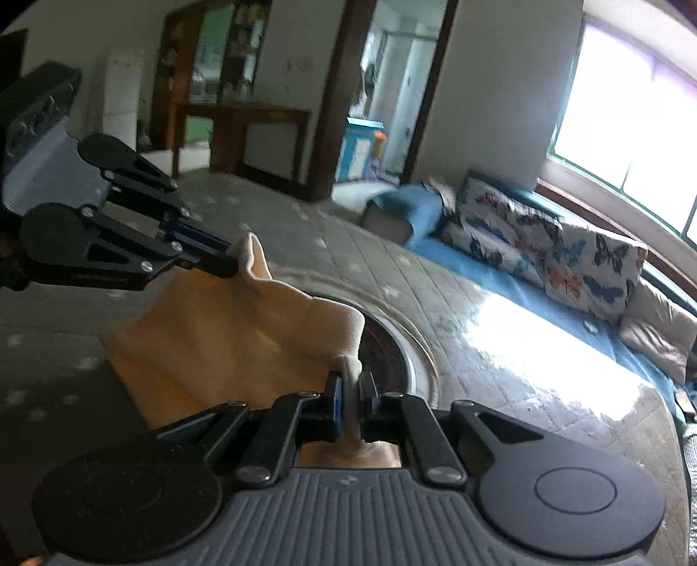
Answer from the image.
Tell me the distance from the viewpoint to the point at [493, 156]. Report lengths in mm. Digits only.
1669

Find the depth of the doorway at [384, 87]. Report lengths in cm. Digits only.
347

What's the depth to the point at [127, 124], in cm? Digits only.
266

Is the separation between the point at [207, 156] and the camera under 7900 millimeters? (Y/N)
Y

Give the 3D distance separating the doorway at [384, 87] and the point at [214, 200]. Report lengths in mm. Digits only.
3899

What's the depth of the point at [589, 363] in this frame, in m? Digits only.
0.43

